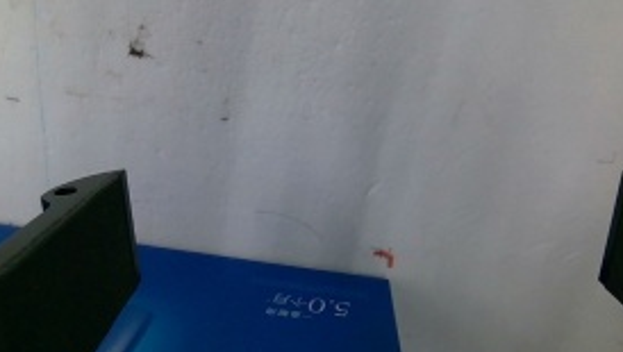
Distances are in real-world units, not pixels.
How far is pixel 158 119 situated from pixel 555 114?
0.531 feet

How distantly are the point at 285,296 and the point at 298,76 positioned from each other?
0.290ft

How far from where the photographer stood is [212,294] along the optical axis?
196 mm

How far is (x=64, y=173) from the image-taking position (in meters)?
0.214

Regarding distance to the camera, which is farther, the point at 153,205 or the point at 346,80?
the point at 153,205

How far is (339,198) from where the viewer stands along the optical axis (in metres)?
0.212

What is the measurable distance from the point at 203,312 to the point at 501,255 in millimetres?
130

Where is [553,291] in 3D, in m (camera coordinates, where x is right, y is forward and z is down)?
(0.112, 0.223, 0.053)

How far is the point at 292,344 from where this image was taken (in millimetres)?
173

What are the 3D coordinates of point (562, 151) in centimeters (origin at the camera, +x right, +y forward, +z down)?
(10.4, 20.1, -1.0)

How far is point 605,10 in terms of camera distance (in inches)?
7.19

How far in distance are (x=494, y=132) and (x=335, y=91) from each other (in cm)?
6.7

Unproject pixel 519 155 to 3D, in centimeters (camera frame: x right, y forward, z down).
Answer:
(8.7, 20.3, -0.9)

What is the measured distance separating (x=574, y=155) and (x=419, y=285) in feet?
0.285

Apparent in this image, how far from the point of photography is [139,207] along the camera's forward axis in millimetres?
218

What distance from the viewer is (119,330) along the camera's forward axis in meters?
0.170

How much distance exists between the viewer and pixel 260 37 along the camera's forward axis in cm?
19.2

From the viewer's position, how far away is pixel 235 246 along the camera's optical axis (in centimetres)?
22.2

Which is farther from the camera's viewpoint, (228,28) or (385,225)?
(385,225)

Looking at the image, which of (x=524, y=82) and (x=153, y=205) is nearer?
(x=524, y=82)

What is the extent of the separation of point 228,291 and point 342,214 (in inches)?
2.26
